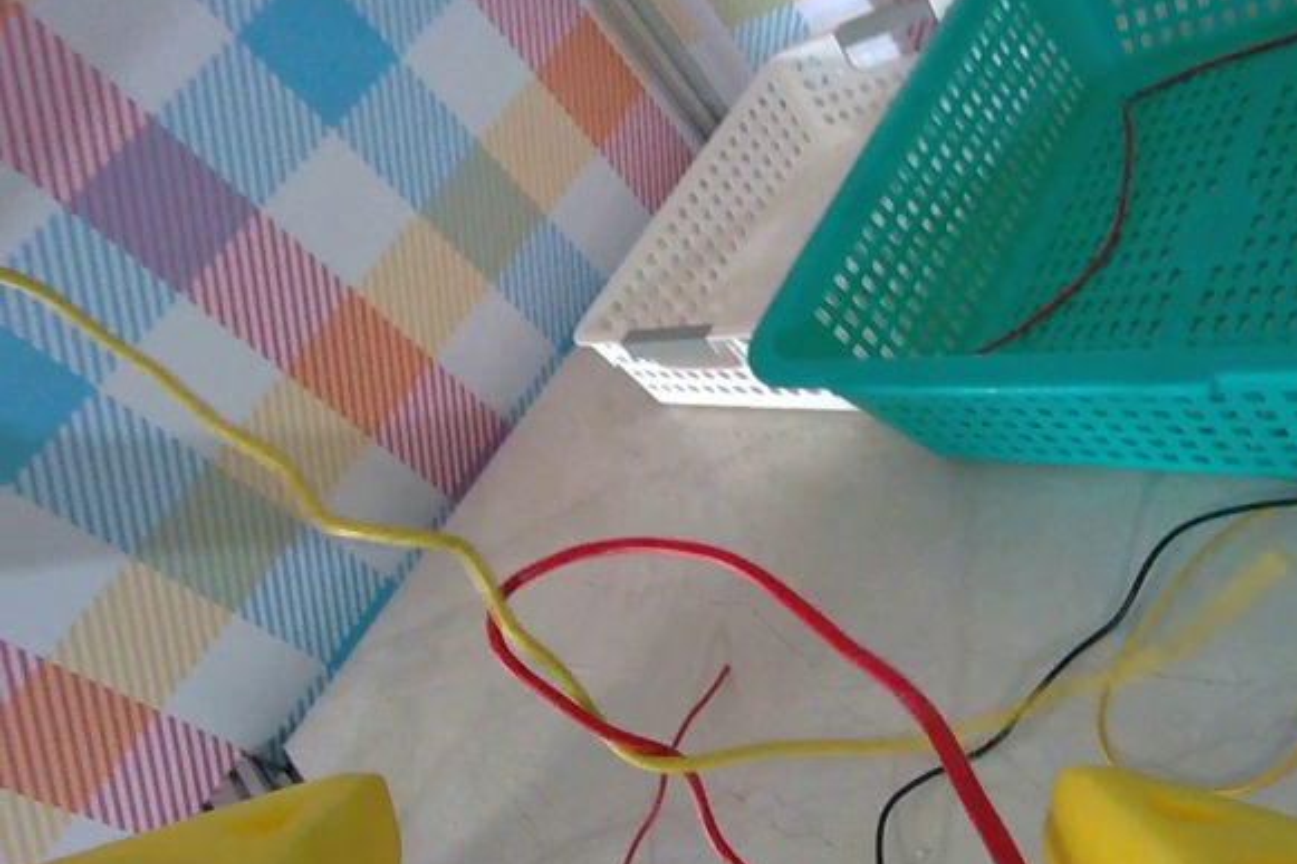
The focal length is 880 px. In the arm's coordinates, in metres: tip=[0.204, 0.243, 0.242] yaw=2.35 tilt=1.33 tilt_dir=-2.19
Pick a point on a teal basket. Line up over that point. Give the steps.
Teal basket: pixel (1168, 382)
Going straight down, the gripper lands: below the picture
Error right in the picture ≈ 0.072 m
Error up in the picture ≈ 0.155 m
Picture right, in the arm's axes = (cos(yaw), sin(yaw)) = (cos(2.35), sin(2.35)) = (-0.703, 0.711)
Picture up, in the arm's axes = (-sin(yaw), cos(yaw)) = (-0.711, -0.703)
Move = error right × picture right + error up × picture up = 0.072 × (-0.703, 0.711) + 0.155 × (-0.711, -0.703) = (-0.161, -0.058) m
Goal = tip + move = (0.204, 0.243) + (-0.161, -0.058) = (0.043, 0.185) m
Length of the move = √((-0.161)² + (-0.058)²) = 0.171 m
Already lined up (within 0.02 m)? 0.171 ≥ 0.02, so no
